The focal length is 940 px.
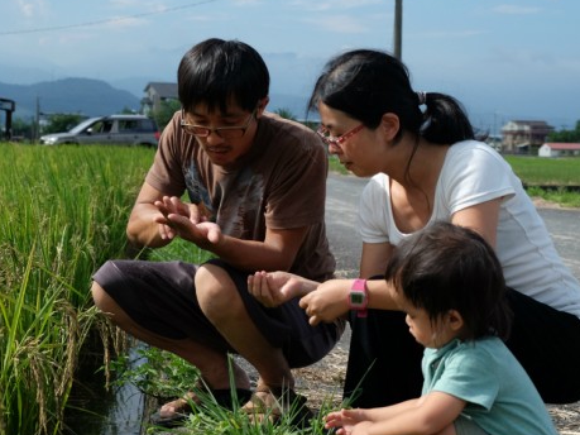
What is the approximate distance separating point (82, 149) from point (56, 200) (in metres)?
5.99

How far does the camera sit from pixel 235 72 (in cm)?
250

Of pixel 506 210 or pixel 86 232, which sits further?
pixel 86 232

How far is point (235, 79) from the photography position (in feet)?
8.18

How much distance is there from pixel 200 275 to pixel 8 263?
0.57 m

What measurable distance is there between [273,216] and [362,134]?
46cm

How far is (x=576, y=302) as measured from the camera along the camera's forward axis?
2.36 metres

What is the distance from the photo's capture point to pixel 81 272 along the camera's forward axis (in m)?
3.61

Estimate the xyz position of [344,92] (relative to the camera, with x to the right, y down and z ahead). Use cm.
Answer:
(13, -31, 230)

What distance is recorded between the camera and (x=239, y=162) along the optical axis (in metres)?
2.80

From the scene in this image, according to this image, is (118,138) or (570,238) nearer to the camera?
(570,238)

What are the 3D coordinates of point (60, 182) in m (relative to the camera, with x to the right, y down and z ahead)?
(-1.21, -0.18, 4.93)

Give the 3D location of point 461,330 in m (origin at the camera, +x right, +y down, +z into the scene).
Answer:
(0.36, 0.23, 1.96)

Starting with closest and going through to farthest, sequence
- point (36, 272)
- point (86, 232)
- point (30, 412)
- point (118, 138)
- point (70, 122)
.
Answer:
point (30, 412)
point (36, 272)
point (86, 232)
point (118, 138)
point (70, 122)

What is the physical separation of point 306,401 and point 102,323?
1050 mm

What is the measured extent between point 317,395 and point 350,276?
2.65m

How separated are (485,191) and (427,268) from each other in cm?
43

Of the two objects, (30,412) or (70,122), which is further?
(70,122)

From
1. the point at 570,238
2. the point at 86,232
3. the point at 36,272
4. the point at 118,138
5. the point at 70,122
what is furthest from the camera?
the point at 70,122

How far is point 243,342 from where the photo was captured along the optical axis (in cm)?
262

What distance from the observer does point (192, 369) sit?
3095 mm

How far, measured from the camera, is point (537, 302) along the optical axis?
2.29m

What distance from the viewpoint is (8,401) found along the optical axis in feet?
6.98
